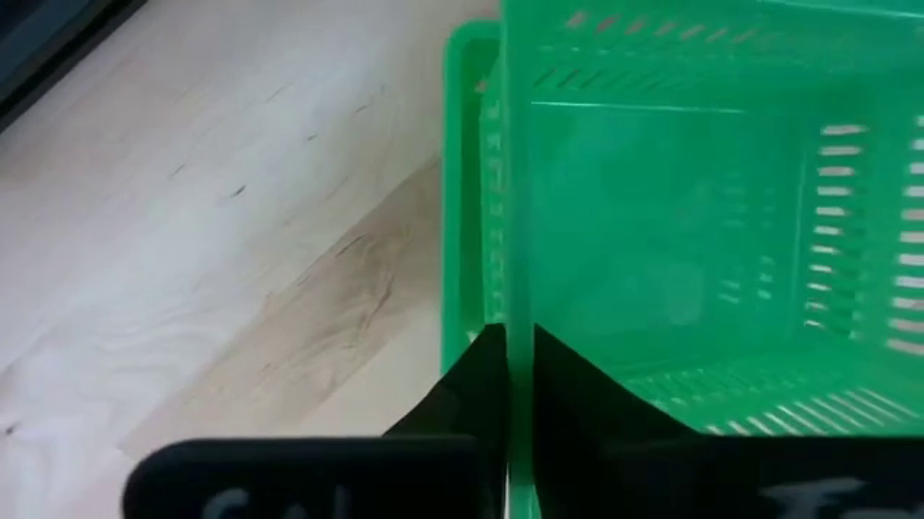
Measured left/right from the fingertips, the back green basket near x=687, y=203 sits 8.0 centimetres to the right.
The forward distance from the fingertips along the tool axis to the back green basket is 9.2 centimetres.
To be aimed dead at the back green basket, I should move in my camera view up.
